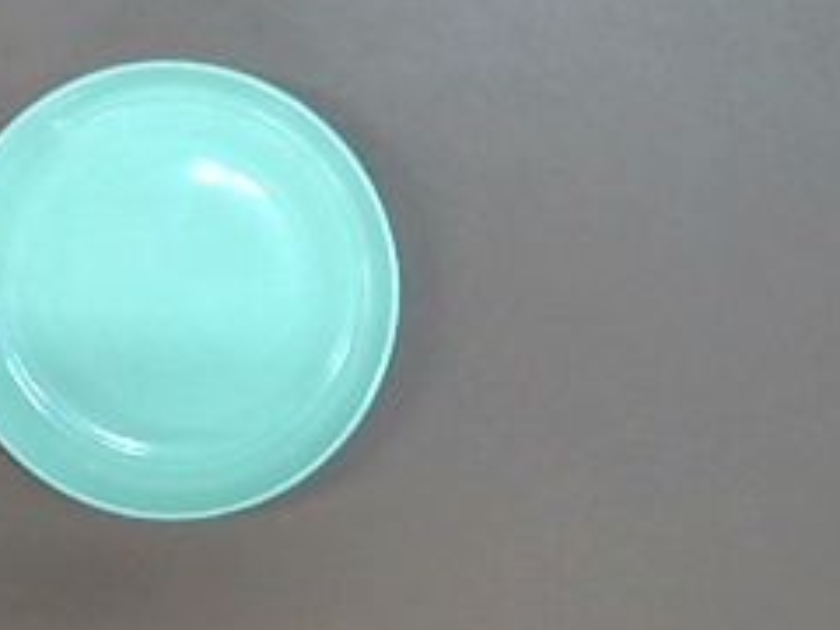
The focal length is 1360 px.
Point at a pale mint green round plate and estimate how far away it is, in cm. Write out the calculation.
Position in the image: (169, 271)
Endpoints: (169, 64), (169, 516)
Span in pixels = 516 - 64 = 452 px
Actual span: about 19.6 cm
Depth = focal length * actual span / span in pixels = 1360 * 19.6 / 452 = 59.0 cm
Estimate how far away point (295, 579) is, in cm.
63.2
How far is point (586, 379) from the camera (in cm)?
60.8
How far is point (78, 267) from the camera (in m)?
0.604
